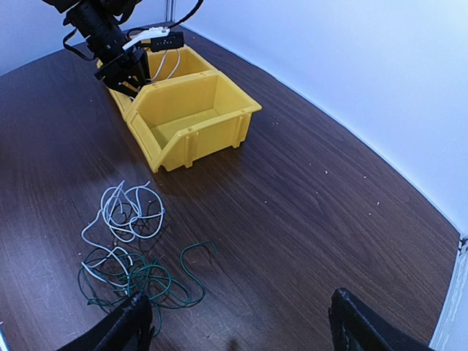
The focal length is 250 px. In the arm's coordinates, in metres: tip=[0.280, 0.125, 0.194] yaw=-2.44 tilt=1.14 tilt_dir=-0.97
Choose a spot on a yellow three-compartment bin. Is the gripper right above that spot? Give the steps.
Yellow three-compartment bin: pixel (192, 115)
Where the gripper would land: (209, 335)
Error right in the picture ≈ -0.052 m
Error up in the picture ≈ 0.355 m
Picture right, in the arm's axes = (cos(yaw), sin(yaw)) = (cos(-2.44), sin(-2.44)) = (-0.764, -0.645)
Picture up, in the arm's axes = (-sin(yaw), cos(yaw)) = (0.645, -0.764)
Move = error right × picture right + error up × picture up = -0.052 × (-0.764, -0.645) + 0.355 × (0.645, -0.764) = (0.269, -0.238) m
Target = tip + move = (0.280, 0.125) + (0.269, -0.238) = (0.549, -0.113) m
Length of the move = √(0.269² + (-0.238)²) = 0.359 m
Lined up (within 0.02 m)? 0.359 ≥ 0.02, so no
